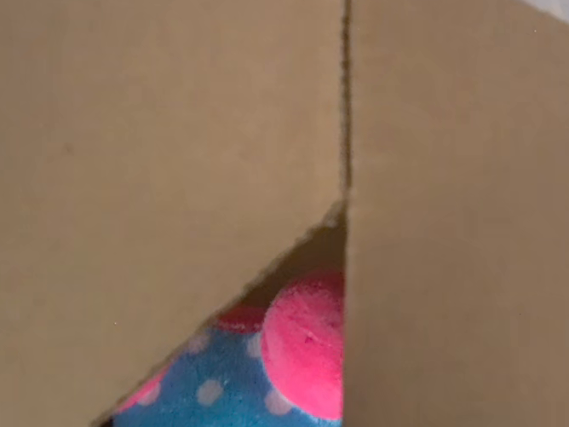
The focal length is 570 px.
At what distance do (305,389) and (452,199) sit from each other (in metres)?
0.077

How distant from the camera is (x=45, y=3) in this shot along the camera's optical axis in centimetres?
8.7

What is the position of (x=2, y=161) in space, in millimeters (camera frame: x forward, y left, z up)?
(85, 34, 6)

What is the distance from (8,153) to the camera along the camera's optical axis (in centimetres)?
8.5

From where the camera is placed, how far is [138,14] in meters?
0.082

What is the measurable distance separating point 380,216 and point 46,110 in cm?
4.4

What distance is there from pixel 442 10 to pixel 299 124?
0.085 ft

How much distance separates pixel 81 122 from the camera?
3.24 inches

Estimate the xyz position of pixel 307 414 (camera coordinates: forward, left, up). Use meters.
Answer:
(0.151, -0.007, -0.050)

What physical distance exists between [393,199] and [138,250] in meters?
0.032

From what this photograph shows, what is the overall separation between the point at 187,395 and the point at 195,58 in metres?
0.104

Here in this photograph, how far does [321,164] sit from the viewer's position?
70 millimetres

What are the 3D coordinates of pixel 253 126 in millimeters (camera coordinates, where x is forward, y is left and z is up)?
(74, 3, 10)

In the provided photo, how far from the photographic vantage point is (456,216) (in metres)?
0.077

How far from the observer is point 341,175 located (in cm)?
7.0

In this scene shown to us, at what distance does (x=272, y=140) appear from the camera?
0.073 meters

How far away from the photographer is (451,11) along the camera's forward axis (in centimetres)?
7.9
